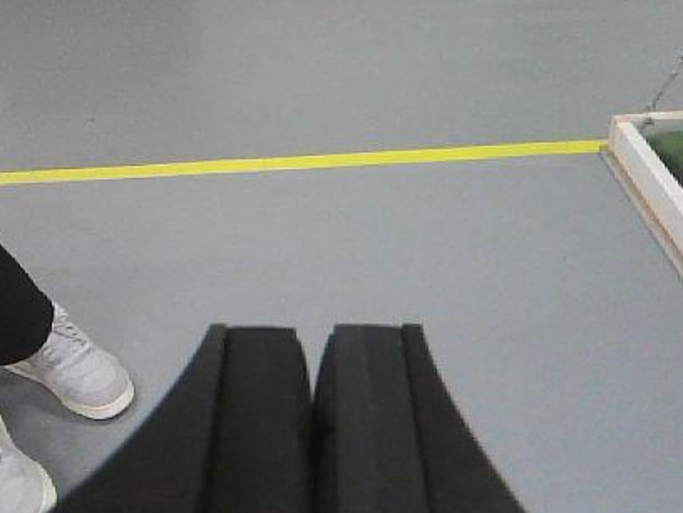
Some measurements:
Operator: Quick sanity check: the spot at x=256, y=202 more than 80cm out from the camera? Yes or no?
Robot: Yes.
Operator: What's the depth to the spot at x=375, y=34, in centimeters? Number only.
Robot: 243.0
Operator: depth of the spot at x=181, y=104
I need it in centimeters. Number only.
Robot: 211.9
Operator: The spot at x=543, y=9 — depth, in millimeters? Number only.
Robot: 2533
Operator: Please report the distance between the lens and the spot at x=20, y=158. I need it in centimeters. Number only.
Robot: 193.7
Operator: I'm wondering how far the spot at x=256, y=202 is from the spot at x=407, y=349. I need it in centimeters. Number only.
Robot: 160.9
